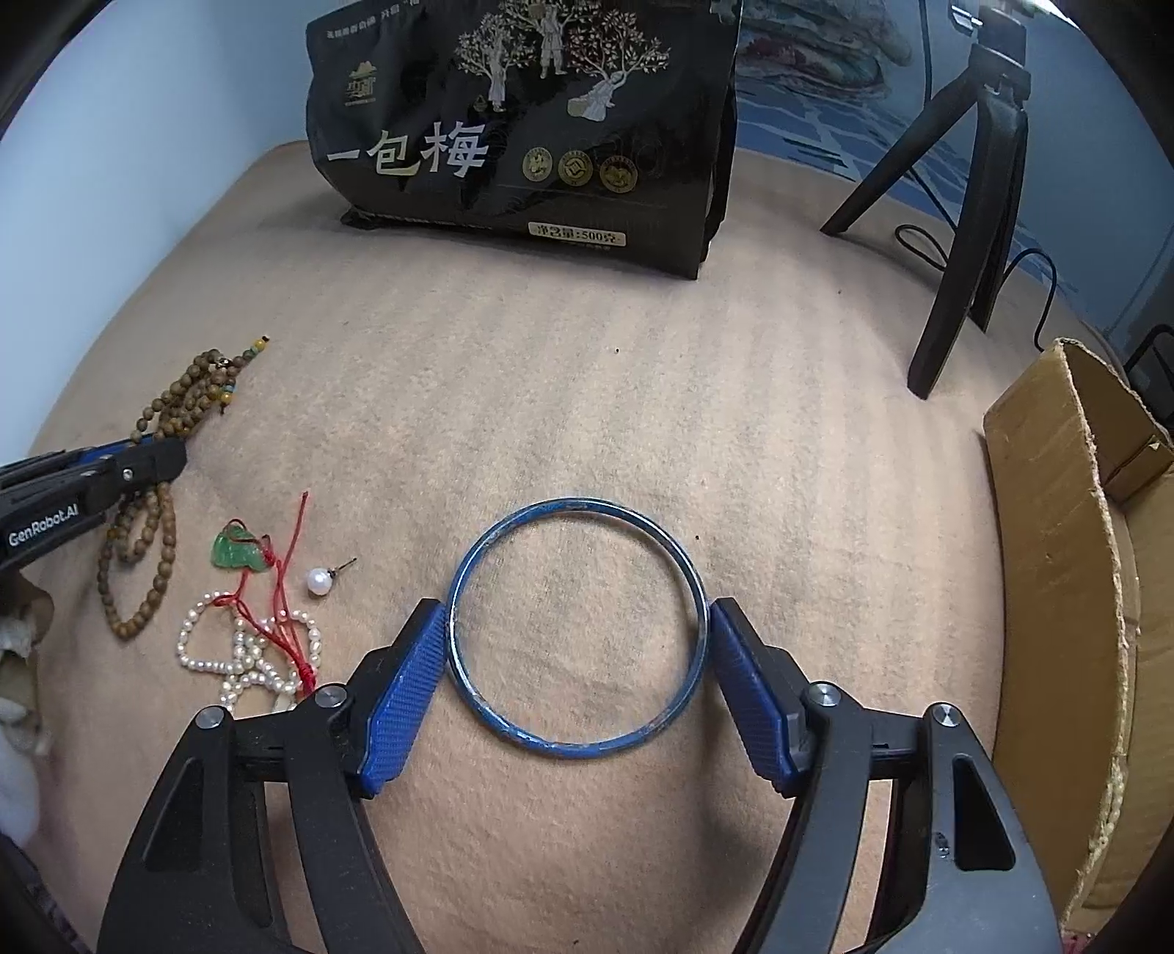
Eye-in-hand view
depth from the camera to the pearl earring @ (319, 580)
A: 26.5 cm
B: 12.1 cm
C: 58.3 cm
B
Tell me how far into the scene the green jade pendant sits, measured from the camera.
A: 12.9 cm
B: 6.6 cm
A
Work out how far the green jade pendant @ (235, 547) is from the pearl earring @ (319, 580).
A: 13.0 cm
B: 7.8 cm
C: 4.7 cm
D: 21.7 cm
C
